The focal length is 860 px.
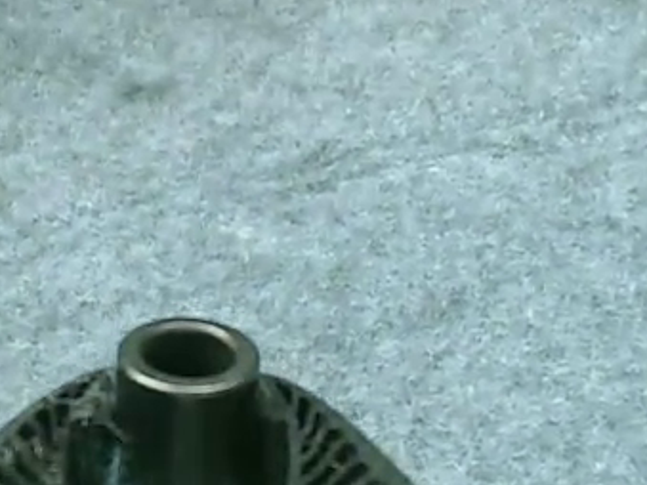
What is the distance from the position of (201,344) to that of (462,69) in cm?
14.2

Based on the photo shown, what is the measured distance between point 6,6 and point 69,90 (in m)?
0.04

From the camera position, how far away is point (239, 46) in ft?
0.78

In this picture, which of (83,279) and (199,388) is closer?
(199,388)

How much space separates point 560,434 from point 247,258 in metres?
0.09

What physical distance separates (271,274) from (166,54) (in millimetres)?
71

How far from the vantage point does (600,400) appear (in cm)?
21.1

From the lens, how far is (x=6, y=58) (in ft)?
0.78

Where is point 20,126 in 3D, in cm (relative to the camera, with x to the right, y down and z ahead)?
(-8.3, -3.2, 22.9)

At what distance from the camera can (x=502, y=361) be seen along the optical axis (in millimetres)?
212

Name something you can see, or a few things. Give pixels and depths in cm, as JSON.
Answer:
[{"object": "black sleeve", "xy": [180, 478], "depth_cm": 11.3}]

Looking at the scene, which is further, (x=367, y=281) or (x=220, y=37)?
(x=220, y=37)

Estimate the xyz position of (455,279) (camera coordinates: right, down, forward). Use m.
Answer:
(0.032, 0.009, 0.219)

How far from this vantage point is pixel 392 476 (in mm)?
103

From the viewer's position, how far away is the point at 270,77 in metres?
0.24

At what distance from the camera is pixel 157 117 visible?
23.1 cm

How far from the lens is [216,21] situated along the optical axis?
241 millimetres
